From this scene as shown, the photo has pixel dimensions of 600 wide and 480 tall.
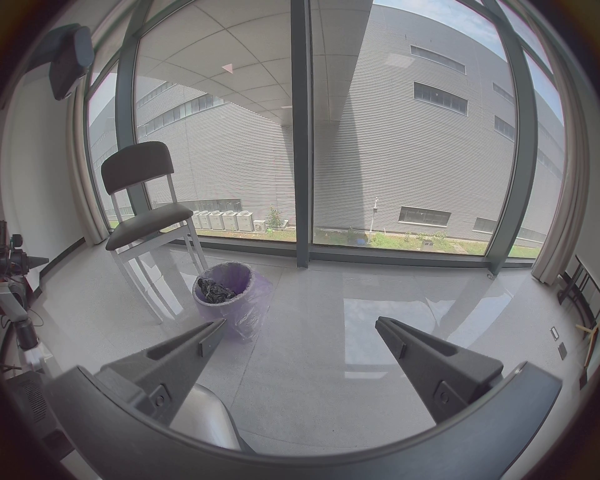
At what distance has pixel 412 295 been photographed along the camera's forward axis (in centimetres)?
70.7

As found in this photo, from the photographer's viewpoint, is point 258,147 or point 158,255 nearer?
point 258,147

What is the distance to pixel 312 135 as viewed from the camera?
0.693m

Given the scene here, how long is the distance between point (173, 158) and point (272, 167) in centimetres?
79.4

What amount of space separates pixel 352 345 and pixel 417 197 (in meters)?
0.834

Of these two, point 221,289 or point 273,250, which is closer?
point 221,289

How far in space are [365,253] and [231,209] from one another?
0.924m

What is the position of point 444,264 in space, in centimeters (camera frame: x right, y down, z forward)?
(97.4, 16.1, 85.6)

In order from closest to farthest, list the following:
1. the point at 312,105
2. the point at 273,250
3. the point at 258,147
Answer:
the point at 312,105 < the point at 258,147 < the point at 273,250

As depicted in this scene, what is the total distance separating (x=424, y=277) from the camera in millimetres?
813

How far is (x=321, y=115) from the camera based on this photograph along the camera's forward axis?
682 mm

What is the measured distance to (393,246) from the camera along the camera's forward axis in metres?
0.956

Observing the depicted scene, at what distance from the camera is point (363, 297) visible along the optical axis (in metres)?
0.737

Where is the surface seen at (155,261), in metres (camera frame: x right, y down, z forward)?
(-1.127, 0.162, 0.999)

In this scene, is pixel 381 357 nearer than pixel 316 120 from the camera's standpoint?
Yes

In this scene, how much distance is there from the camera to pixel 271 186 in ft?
3.018

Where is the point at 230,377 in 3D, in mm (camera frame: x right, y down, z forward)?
(-239, 473, 431)

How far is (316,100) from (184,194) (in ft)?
3.587

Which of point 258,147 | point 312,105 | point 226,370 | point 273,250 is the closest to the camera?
point 226,370

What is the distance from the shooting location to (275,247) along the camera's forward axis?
104.1cm

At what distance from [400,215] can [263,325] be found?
36.43 inches

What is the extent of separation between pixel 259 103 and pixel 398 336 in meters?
1.036

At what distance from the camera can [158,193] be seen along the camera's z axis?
41.66 inches
